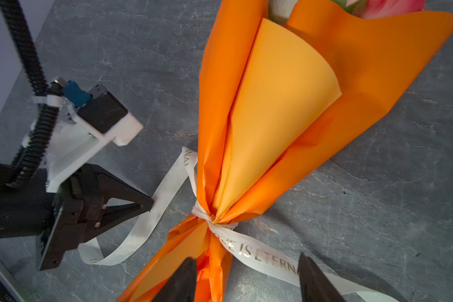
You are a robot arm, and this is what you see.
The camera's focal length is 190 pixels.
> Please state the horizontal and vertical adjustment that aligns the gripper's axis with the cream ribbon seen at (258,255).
Right: 0.012 meters and down: 0.067 meters.
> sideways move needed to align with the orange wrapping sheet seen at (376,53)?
Right: 0.120 meters.
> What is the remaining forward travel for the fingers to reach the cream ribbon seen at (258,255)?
0.058 meters.
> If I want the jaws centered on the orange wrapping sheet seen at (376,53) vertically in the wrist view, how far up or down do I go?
Up: 0.092 meters.
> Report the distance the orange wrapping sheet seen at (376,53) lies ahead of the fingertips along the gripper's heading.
0.129 meters.
